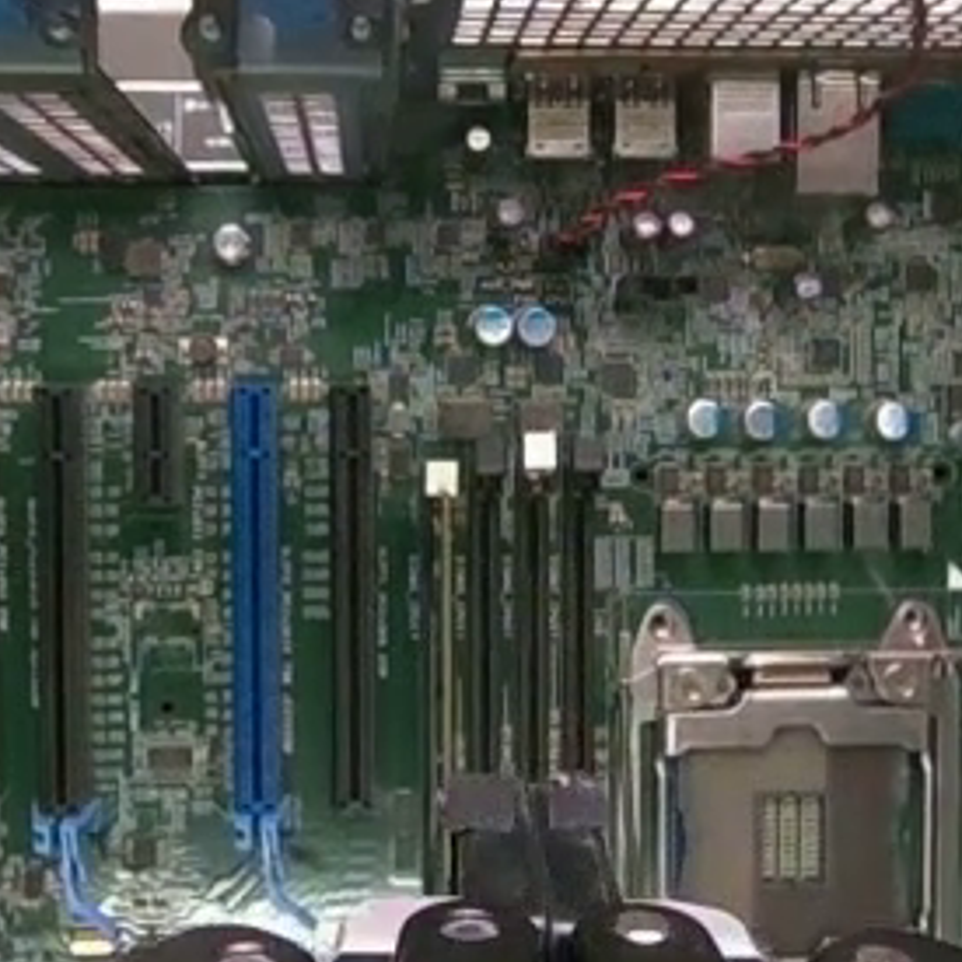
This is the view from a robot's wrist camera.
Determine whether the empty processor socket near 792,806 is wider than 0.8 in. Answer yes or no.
yes
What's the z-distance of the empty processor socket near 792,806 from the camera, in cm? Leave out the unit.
29.8
